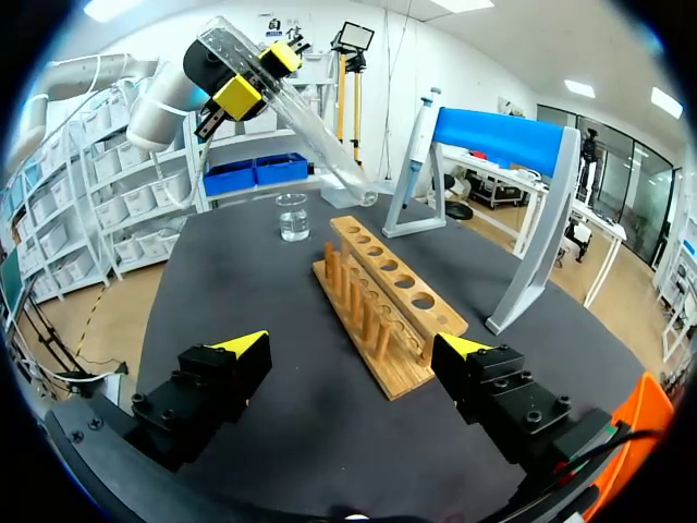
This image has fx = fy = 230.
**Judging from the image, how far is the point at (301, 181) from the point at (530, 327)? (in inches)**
70.5 inches

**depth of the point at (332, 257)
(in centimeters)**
28.9 centimeters

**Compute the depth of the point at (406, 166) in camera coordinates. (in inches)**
15.9 inches

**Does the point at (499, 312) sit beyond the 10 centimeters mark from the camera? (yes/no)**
yes

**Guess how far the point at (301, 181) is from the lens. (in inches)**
69.1 inches

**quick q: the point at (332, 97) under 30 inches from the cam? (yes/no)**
no

